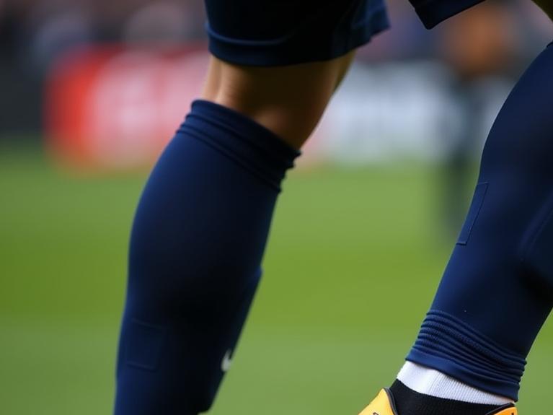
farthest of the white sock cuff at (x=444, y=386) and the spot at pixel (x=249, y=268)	The spot at pixel (x=249, y=268).
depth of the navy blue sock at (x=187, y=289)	1.49 m.
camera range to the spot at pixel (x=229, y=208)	1.50 m.
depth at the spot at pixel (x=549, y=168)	1.31 m.
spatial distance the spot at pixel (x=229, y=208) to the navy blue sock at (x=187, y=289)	0.08 m.
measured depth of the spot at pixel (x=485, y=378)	1.33 m.
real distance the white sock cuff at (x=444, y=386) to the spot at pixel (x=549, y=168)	0.19 m.
